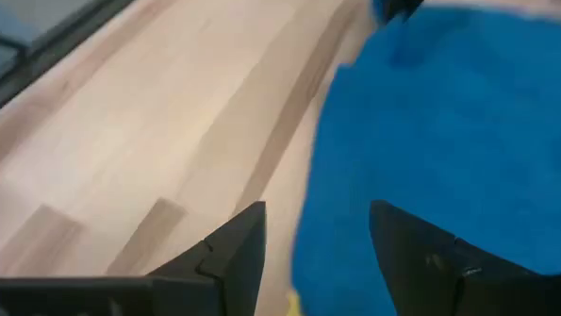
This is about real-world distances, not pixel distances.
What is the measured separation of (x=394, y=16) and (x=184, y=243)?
0.205m

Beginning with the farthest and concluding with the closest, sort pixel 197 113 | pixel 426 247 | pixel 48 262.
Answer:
1. pixel 197 113
2. pixel 48 262
3. pixel 426 247

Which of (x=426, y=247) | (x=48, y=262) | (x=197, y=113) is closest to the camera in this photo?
(x=426, y=247)

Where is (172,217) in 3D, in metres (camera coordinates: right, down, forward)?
(-0.051, 0.028, 0.145)

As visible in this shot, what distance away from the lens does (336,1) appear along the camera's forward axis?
247mm

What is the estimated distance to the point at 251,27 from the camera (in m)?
0.217

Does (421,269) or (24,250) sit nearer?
(421,269)

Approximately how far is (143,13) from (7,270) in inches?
6.55

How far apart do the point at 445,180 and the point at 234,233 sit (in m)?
0.145

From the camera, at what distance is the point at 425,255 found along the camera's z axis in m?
0.069

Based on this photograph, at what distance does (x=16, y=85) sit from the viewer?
168mm

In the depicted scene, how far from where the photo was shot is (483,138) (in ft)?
0.644

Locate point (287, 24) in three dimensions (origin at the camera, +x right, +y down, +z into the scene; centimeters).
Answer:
(0.5, -9.7, 22.4)

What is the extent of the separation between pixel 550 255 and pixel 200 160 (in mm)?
196

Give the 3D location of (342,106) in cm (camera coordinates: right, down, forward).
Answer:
(3.9, -3.3, 19.2)

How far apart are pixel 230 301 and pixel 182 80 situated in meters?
0.151

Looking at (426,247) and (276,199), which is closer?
(426,247)

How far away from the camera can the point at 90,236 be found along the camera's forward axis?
0.136 meters

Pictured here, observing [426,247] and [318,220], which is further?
[318,220]

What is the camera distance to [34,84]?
6.67 inches

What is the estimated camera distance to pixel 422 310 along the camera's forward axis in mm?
72

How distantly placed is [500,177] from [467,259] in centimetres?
15.4

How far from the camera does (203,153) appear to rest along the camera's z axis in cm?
16.3
